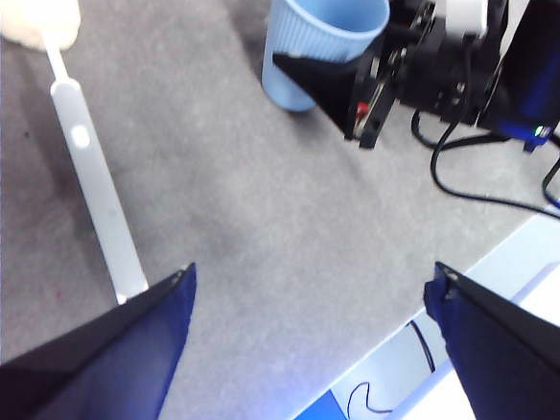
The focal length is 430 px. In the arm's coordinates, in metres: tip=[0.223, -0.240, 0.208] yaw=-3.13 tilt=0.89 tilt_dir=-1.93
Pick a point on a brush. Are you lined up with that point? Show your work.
Brush: at (91, 185)
Spot straight below the gripper: (191, 357)
Offset right in the picture ≈ -0.080 m
Offset up in the picture ≈ 0.106 m
Picture right, in the arm's axes = (cos(yaw), sin(yaw)) = (cos(-3.13), sin(-3.13)) = (-1.000, -0.012)
Picture up, in the arm's axes = (-sin(yaw), cos(yaw)) = (0.012, -1.000)
Move = offset right * picture right + offset up * picture up = -0.080 * (-1.000, -0.012) + 0.106 * (0.012, -1.000) = (0.081, -0.105) m
Goal = tip + move = (0.223, -0.240) + (0.081, -0.105) = (0.304, -0.345) m
Length of the move = sqrt(0.081^2 + (-0.105)^2) = 0.133 m
Lined up (within 0.02 m)? 0.133 >= 0.02, so no
